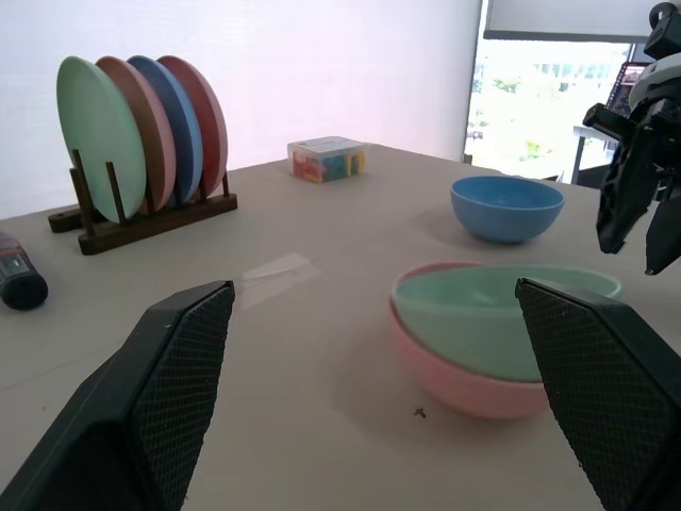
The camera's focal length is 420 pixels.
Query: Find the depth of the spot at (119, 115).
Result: 18.8 inches.
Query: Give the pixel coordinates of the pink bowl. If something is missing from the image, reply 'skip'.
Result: (453, 379)
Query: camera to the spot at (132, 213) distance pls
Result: 20.7 inches.
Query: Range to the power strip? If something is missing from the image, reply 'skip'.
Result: skip
